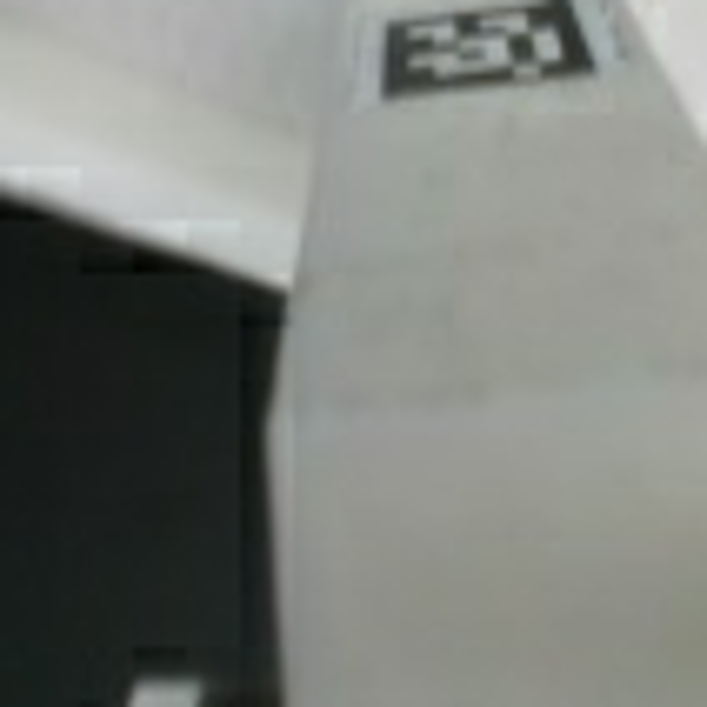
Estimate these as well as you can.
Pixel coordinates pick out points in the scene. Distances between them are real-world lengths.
**how far point (16, 463) from point (683, 3)
Reply in plain English.**
Between point (16, 463) and point (683, 3), the distance is 130 mm.

**Of point (296, 3) and point (683, 3), which has the smaller depth? Reply in plain English.**
Between point (683, 3) and point (296, 3), the nearer to the camera turns out to be point (683, 3).

**Find the distance between point (196, 176) and the camera. Reply in plain English.**
The scene depth at point (196, 176) is 166 mm.

